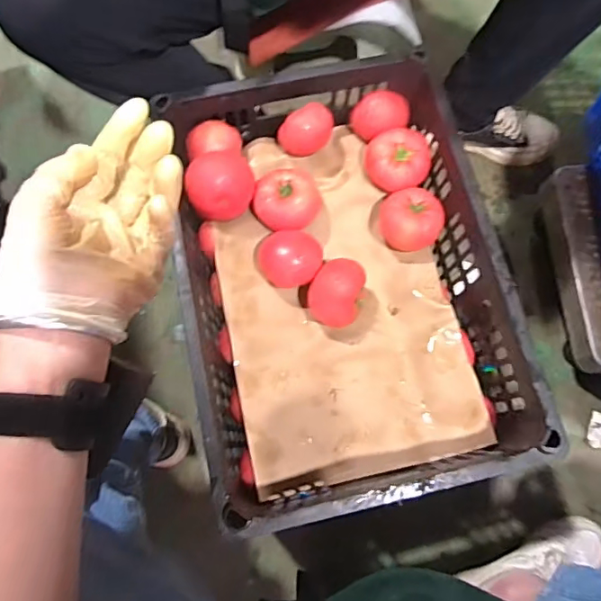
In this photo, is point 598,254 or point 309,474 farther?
point 598,254

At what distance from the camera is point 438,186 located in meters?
0.678

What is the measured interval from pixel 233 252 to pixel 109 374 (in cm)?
41.9

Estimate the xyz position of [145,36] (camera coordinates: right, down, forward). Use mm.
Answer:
(-174, -296, 574)

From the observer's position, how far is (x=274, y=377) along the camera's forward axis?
2.086 feet

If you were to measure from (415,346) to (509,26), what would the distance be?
1.514 ft

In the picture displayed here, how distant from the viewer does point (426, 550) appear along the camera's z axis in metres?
0.761

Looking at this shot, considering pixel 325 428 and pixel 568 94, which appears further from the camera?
pixel 568 94

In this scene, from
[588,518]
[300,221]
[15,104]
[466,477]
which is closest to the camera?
[466,477]

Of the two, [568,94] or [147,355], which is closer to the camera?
[147,355]

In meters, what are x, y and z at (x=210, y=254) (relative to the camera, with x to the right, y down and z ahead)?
(-0.121, -0.062, 0.687)

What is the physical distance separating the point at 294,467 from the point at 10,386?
1.301ft

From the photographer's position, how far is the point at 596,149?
0.791 meters

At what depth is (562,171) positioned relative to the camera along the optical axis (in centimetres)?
81.9

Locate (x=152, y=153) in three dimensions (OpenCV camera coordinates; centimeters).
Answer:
(-9.0, -8.9, 31.2)

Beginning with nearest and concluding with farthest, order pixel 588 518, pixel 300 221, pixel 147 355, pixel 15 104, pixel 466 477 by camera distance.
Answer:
pixel 466 477, pixel 300 221, pixel 588 518, pixel 147 355, pixel 15 104

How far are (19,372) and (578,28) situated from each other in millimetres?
751

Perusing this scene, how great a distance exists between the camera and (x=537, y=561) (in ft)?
2.211

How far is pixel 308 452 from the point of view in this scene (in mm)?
599

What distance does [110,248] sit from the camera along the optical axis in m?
0.313

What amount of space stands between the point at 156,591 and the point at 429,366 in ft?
1.319

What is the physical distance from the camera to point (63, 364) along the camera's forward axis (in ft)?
0.831

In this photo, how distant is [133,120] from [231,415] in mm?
409
